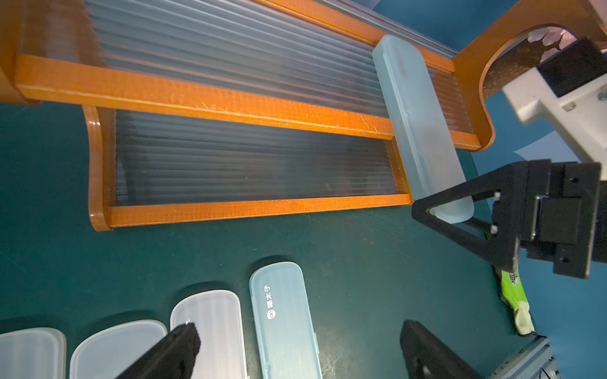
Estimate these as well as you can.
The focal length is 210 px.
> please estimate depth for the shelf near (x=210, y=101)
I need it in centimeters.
about 14.9 centimeters
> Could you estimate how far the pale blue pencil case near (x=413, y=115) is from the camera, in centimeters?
about 22.2 centimeters
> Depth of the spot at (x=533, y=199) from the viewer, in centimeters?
about 13.0 centimeters
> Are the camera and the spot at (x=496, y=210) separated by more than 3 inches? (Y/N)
Y
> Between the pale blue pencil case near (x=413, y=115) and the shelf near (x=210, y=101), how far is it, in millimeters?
about 197 millimeters
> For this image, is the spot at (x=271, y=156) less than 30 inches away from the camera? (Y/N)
Y
